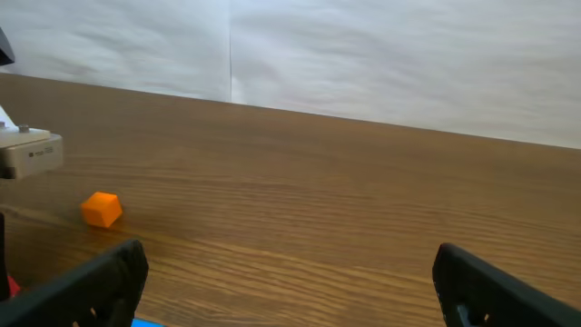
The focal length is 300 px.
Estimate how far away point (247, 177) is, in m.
0.427
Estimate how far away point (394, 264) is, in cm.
31.4
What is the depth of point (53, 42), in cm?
65.1
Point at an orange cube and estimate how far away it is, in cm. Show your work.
Location: (102, 210)
Edges: (87, 222), (116, 197)
Size in pixels = √((116 − 87)² + (222 − 197)²) = 38 px
Physical size ≈ 4.1 cm
Depth = focal length × physical size / size in pixels = 300 × 4.1 / 38 = 32.4 cm
